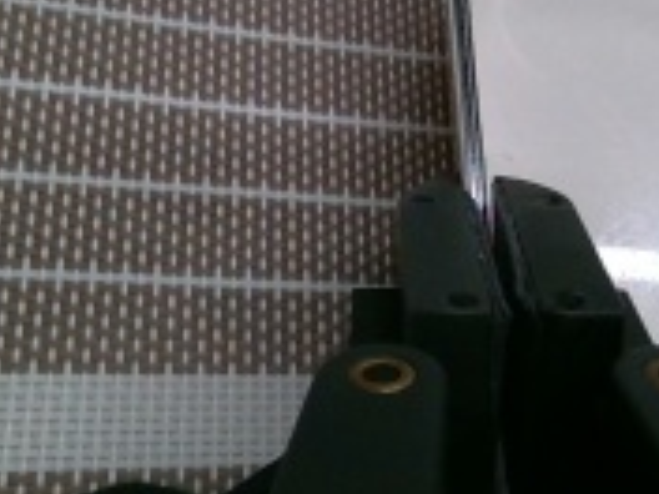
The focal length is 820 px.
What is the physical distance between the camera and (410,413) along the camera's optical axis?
2.55 inches

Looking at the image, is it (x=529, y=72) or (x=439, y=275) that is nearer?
(x=439, y=275)

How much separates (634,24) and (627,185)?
0.036 meters

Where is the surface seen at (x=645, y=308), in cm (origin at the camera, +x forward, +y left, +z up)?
(11.6, -4.6, -0.9)

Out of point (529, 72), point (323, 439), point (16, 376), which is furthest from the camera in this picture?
point (529, 72)

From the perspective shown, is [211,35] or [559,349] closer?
[559,349]

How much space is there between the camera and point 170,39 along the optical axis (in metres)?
0.120

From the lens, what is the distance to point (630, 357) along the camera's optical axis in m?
0.071

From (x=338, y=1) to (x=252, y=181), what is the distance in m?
0.035

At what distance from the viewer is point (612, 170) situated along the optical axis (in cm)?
12.5

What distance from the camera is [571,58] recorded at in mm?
133

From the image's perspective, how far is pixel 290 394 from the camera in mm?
110

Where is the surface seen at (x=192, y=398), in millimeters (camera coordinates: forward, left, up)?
(107, 17, -19)

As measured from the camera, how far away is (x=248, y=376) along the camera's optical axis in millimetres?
110

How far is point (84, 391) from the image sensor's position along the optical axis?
0.104m

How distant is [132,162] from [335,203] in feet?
0.094

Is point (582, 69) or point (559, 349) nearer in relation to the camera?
point (559, 349)

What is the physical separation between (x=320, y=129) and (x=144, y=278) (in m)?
0.034

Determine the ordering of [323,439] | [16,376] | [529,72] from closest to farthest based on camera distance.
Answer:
[323,439], [16,376], [529,72]

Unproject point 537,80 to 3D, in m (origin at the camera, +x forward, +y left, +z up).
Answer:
(0.128, -0.034, 0.027)

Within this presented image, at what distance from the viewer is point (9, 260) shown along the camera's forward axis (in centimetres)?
10.6

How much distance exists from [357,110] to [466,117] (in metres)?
0.030
